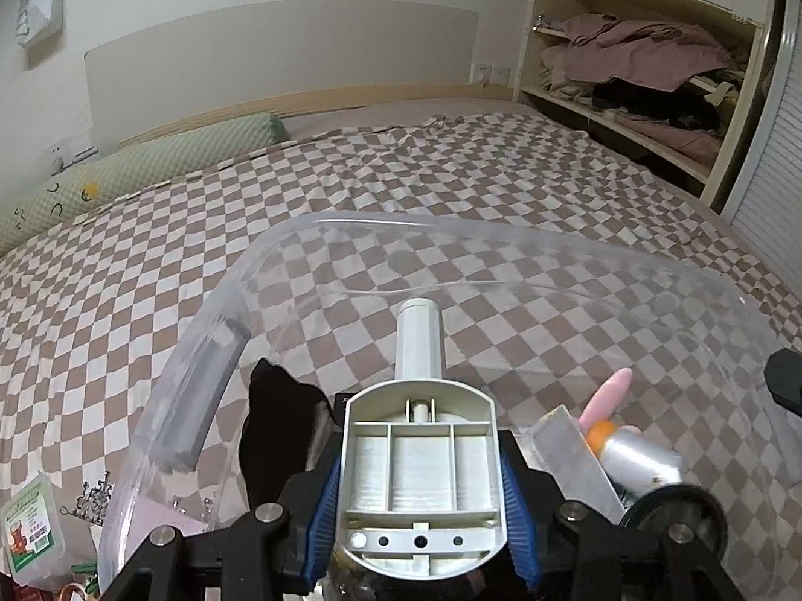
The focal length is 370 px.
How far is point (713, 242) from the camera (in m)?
0.645
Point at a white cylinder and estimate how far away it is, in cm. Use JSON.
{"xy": [419, 359], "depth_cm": 13.4}
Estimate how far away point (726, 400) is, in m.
0.381
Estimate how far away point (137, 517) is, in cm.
9.9
